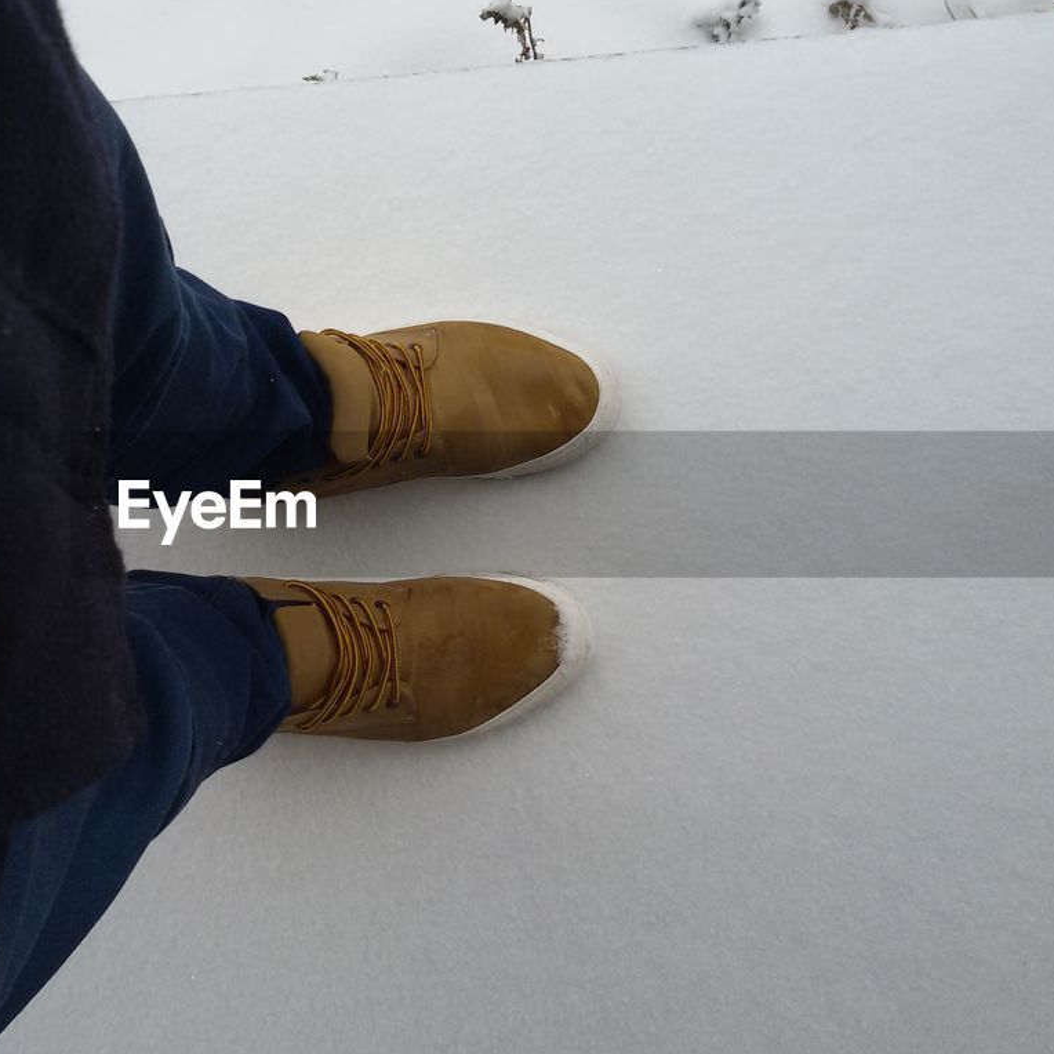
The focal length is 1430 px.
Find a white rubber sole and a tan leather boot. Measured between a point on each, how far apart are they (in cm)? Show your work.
White rubber sole: at (566, 642), depth ≈ 96.4 cm
Tan leather boot: at (424, 654), depth ≈ 95.4 cm
Difference in the image plane ≈ 9.6 cm
Depth difference = 96.4 − 95.4 = 1.0 cm
Distance = √(difference in the image plane² + depth difference²) = √(9.6² + 1.0²) = 9.7 cm
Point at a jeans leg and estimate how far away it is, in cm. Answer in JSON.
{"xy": [146, 792], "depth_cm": 73.0}
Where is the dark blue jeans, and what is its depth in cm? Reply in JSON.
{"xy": [181, 624], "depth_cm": 83.3}
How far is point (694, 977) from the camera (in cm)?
95.4
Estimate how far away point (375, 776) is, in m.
1.003
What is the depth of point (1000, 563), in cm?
95.3
